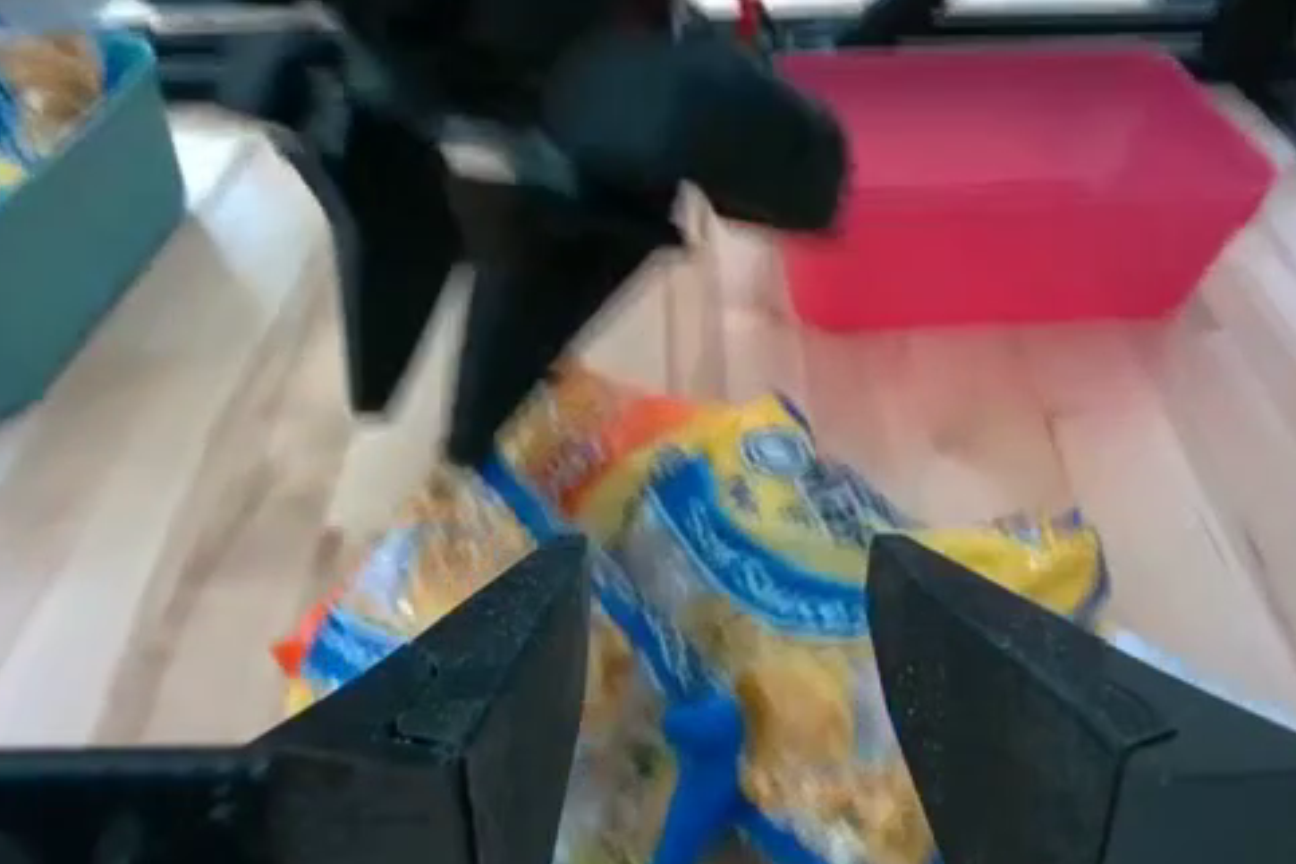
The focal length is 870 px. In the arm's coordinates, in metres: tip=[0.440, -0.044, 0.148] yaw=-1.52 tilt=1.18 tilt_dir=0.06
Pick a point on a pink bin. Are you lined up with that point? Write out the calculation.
Pink bin: pixel (1093, 248)
Spot straight below the gripper: below the picture
Error right in the picture ≈ 0.160 m
Error up in the picture ≈ 0.224 m
Picture right, in the arm's axes = (cos(yaw), sin(yaw)) = (cos(-1.52), sin(-1.52)) = (0.051, -0.999)
Picture up, in the arm's axes = (-sin(yaw), cos(yaw)) = (0.999, 0.051)
Move = error right · picture right + error up · picture up = 0.160 · (0.051, -0.999) + 0.224 · (0.999, 0.051) = (0.232, -0.148) m
New position = tip + move = (0.440, -0.044) + (0.232, -0.148) = (0.672, -0.192) m
Distance to move = √(0.232² + (-0.148)²) = 0.275 m
Lined up (within 0.02 m)? 0.275 ≥ 0.02, so no
